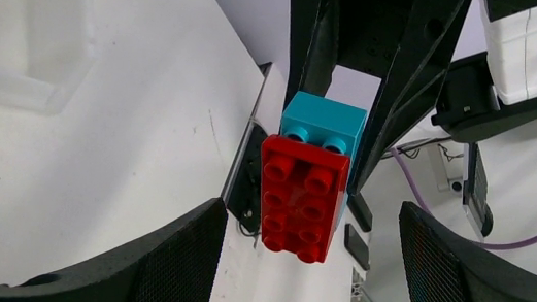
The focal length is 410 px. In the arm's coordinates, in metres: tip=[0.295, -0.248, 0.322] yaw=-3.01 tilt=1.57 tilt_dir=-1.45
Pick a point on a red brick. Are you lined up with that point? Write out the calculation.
Red brick: at (302, 200)
Where the gripper would land, going straight down: (310, 206)
Error right in the picture ≈ 0.004 m
Error up in the picture ≈ 0.007 m
Picture right, in the arm's axes = (cos(yaw), sin(yaw)) = (cos(-3.01), sin(-3.01)) = (-0.991, -0.131)
Picture up, in the arm's axes = (-sin(yaw), cos(yaw)) = (0.131, -0.991)
Move = error right × picture right + error up × picture up = 0.004 × (-0.991, -0.131) + 0.007 × (0.131, -0.991) = (-0.003, -0.007) m
Target = tip + move = (0.295, -0.248) + (-0.003, -0.007) = (0.292, -0.255) m
Distance to move = √((-0.003)² + (-0.007)²) = 0.008 m
Lined up (within 0.02 m)? 0.008 < 0.02, so yes
